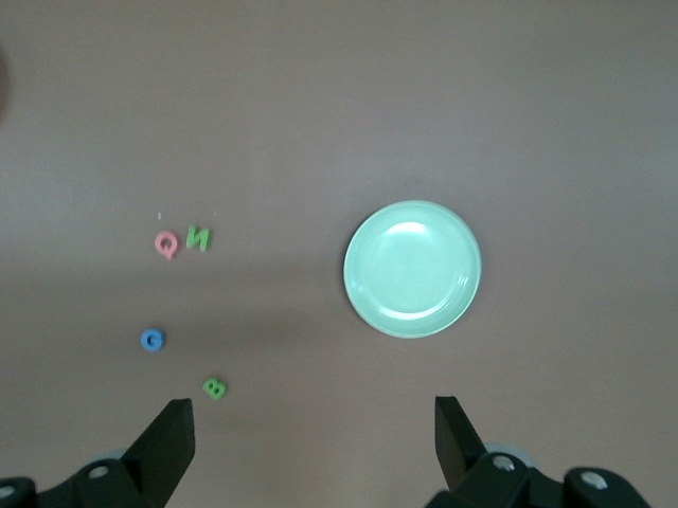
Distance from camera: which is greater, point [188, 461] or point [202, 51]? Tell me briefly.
point [202, 51]

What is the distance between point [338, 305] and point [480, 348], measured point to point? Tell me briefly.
approx 229mm

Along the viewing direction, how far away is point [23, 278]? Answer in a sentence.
It's about 609mm away.

